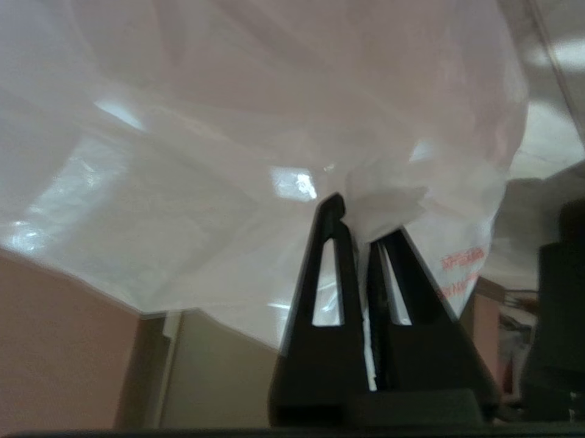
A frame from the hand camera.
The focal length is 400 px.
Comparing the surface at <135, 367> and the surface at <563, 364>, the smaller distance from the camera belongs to the surface at <563, 364>.
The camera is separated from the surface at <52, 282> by 12.4 inches.
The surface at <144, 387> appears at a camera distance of 14.0 inches.
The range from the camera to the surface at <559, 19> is 7.6 inches.
